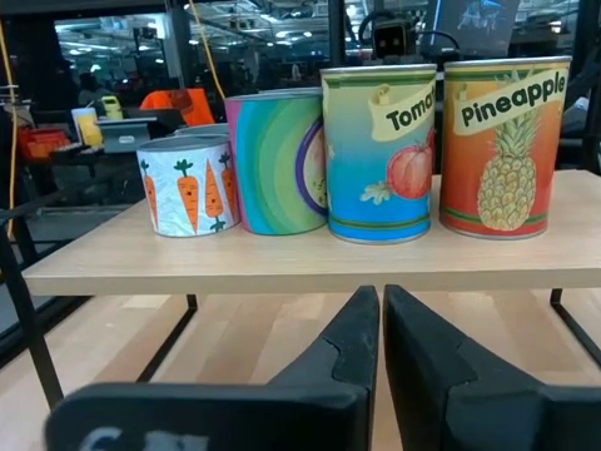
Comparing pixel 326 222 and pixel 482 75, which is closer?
pixel 482 75

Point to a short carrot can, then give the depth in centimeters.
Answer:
(185, 186), 26.6 centimeters

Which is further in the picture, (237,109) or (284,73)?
(284,73)

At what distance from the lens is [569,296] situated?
1.379ft

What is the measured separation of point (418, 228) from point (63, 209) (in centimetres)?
472.4

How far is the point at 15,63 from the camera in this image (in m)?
3.788

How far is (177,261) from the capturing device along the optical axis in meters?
0.247

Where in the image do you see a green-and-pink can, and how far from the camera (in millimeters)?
(279, 163), 251 millimeters

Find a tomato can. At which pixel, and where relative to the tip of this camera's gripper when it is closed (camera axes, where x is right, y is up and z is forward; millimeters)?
(376, 158), offset (22, 58, 116)

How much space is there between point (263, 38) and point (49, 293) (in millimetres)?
3724

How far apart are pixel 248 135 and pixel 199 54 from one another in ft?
12.335

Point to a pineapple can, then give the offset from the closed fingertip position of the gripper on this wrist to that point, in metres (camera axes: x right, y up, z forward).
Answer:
[505, 149], offset (0.089, 0.061, 0.100)

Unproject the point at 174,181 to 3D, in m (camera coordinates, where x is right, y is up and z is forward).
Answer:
(-0.079, 0.028, 0.265)

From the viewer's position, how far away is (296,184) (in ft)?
0.841

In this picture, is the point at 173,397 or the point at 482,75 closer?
the point at 173,397

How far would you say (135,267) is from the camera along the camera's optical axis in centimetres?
24.5

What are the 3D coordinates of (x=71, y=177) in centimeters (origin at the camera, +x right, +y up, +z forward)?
(-178.8, 37.8, 336.0)

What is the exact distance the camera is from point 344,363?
64 millimetres

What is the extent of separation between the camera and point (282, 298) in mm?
475

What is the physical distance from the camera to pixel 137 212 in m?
0.343

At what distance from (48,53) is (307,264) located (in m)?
4.405
